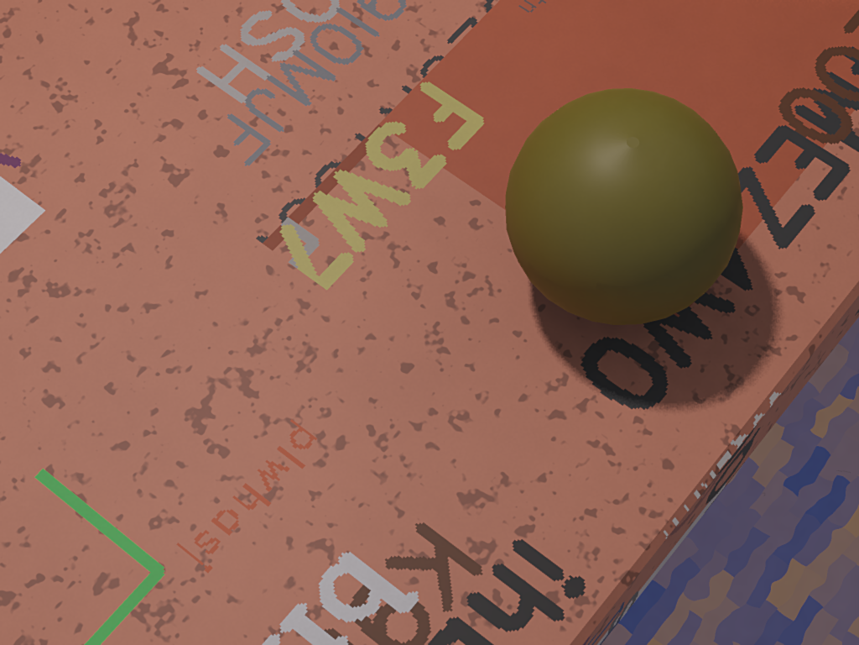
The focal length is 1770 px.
Looking through the camera, the point at <583, 171> is about 40.0 centimetres away.
Seen from the camera, the ball @ <623, 207> lies at a depth of 39.7 centimetres.
The distance from the point at <520, 191> to the ball @ <623, 207> is 2.8 centimetres.
The point at <539, 159> has a depth from the camera of 40.9 centimetres.
From the viewpoint of this photo, the point at <640, 228> is 39.7 centimetres away.
In camera coordinates, the point at <495, 205> has a depth of 45.9 centimetres.
The point at <520, 191> lies at roughly 41.2 centimetres from the camera.
From the viewpoint of this photo, the point at <637, 294> is 40.6 centimetres away.
